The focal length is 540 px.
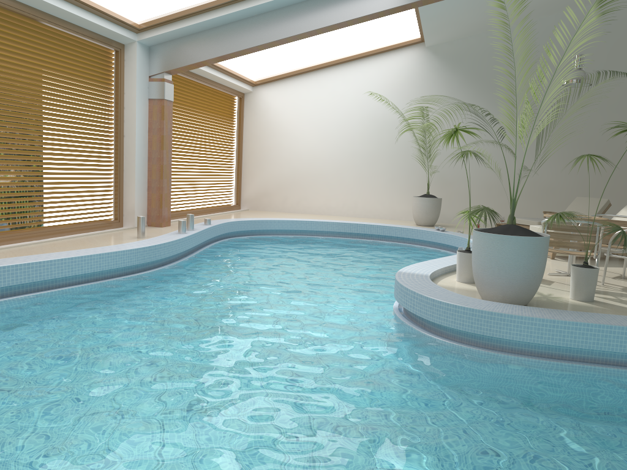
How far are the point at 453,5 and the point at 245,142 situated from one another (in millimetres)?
6267

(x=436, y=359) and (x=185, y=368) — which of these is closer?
(x=185, y=368)

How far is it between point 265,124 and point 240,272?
7.65 meters

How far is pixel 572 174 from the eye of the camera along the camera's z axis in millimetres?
12337

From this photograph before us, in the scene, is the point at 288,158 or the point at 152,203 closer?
the point at 152,203

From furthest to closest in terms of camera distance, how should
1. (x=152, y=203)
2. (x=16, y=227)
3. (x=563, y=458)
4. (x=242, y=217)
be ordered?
1. (x=16, y=227)
2. (x=242, y=217)
3. (x=152, y=203)
4. (x=563, y=458)

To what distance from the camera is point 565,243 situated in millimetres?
5800

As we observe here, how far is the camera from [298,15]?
27.9 feet

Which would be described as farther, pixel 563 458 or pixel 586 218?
pixel 586 218

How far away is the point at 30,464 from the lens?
2433 mm

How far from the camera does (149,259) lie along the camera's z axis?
683 cm

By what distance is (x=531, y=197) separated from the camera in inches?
496

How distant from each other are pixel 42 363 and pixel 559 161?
38.5 ft

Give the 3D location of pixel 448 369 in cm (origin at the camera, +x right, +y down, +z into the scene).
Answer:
(97, 97, 388)

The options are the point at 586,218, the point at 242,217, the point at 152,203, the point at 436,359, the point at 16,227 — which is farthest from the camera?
the point at 16,227

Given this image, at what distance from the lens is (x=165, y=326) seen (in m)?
4.59

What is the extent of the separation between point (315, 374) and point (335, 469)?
1180 mm

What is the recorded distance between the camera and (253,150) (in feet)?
46.4

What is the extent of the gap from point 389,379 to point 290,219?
7.87 m

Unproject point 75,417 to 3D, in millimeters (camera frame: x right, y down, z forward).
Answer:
(-1270, 973, 2892)

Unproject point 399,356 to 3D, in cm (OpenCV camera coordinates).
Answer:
(65, 92, 412)

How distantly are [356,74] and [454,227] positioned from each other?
448 centimetres

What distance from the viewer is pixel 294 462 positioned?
2551 millimetres
